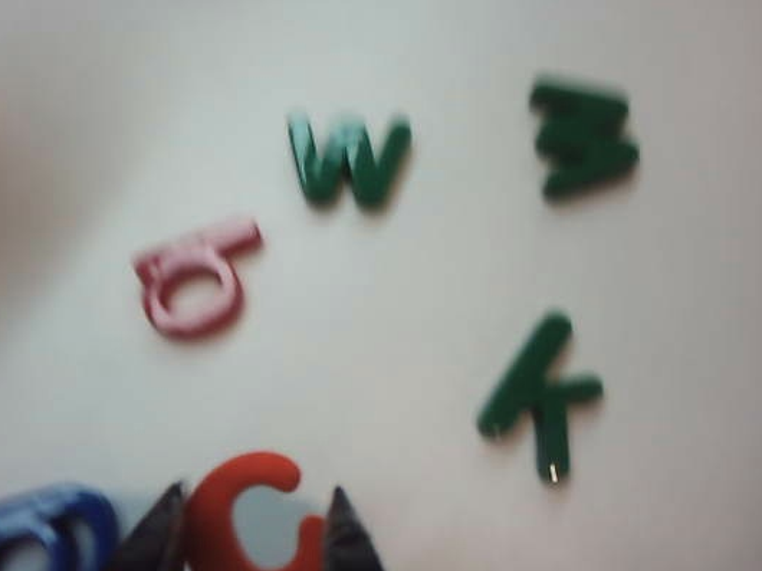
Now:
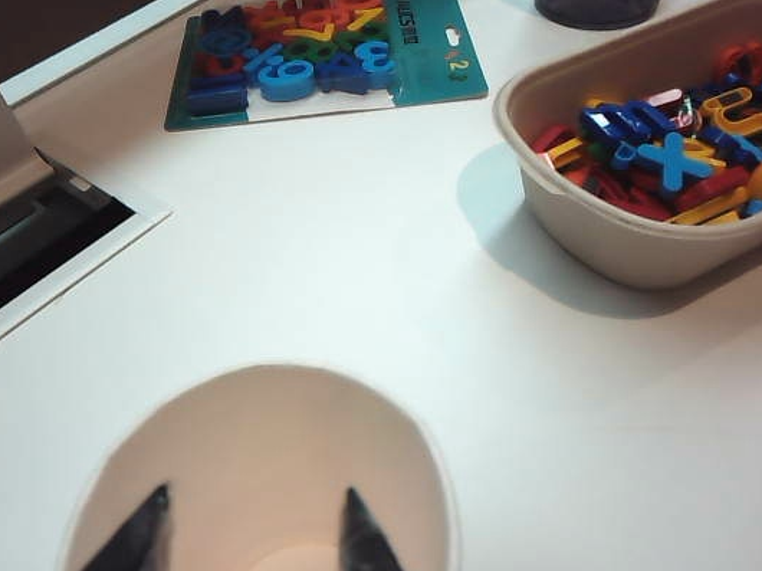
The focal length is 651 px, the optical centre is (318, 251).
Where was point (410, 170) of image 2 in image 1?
out of view
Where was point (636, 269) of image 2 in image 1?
out of view
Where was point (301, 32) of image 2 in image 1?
out of view
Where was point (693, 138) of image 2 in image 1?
out of view
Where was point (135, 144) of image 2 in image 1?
out of view
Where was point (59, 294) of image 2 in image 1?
out of view
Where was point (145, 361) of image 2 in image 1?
out of view
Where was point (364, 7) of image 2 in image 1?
out of view
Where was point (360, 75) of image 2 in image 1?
out of view
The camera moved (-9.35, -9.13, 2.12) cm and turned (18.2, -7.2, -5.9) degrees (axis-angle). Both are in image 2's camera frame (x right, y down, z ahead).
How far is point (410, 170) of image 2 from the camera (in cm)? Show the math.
Same point in image 1: out of view, so can't triangulate
Depth by eye ≈ 31.6 cm
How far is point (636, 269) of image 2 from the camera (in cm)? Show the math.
Same point in image 1: out of view, so can't triangulate
Depth by eye ≈ 23.9 cm
